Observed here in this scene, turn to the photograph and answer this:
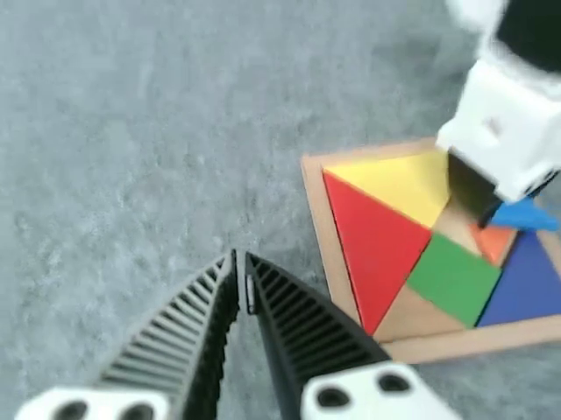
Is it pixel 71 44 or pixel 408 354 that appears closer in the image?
pixel 408 354

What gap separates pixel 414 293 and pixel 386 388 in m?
0.115

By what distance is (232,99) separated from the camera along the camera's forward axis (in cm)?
23.3

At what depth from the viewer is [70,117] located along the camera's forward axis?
232mm

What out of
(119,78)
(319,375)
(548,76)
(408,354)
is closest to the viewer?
(319,375)

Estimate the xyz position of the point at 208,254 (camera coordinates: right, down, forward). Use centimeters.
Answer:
(-3.2, 2.2, 19.4)

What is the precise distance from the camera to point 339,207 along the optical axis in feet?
0.656

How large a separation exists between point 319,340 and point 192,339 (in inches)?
1.13

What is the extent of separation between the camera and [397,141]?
22.3 centimetres

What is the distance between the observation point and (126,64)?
9.85 inches

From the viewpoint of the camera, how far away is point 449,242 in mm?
193

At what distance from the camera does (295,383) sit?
0.262 feet

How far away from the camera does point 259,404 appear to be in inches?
6.47

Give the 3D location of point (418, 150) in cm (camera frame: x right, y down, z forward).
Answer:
(7.9, -3.2, 21.9)

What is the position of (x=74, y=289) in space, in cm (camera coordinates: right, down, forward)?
(-9.3, 3.7, 18.7)

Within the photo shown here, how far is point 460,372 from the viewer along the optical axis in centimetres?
17.1

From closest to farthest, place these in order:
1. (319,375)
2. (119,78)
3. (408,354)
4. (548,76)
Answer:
1. (319,375)
2. (548,76)
3. (408,354)
4. (119,78)

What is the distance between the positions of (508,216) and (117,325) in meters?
0.184

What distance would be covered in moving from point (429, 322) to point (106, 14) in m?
0.274

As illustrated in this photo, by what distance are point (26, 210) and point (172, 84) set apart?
106 millimetres

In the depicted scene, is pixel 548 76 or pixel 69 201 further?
pixel 69 201

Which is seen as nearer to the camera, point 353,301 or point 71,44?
point 353,301
